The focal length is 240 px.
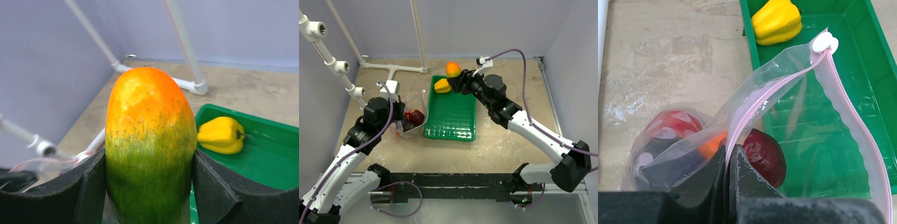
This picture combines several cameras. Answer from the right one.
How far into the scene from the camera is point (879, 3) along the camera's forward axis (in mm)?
533

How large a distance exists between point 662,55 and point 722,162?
370 millimetres

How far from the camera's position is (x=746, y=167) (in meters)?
0.104

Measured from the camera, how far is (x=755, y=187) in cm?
8.2

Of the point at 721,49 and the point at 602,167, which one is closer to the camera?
the point at 602,167

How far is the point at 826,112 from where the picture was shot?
1.390 ft

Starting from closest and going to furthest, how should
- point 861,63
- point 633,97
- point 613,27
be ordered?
point 633,97 < point 613,27 < point 861,63

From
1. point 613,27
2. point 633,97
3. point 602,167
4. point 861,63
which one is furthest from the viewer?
point 861,63

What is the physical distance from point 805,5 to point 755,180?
1.483 ft

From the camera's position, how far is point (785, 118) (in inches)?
16.21

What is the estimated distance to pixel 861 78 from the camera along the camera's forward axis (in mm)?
458

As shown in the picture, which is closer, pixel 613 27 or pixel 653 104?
pixel 653 104

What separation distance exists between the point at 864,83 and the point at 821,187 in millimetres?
216

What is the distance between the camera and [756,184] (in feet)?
0.277

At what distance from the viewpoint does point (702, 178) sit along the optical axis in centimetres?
9.0

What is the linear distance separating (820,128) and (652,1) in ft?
1.314

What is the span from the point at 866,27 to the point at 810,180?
11.93 inches

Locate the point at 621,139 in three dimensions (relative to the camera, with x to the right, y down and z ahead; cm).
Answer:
(-19.7, 4.4, 37.2)

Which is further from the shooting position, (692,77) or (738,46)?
(738,46)

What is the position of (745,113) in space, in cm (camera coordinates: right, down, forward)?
(-0.1, 0.1, 14.0)

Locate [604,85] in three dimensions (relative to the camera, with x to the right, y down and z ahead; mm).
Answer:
(-239, -45, 396)

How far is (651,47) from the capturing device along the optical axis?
43.0 cm

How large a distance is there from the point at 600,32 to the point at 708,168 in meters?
0.417
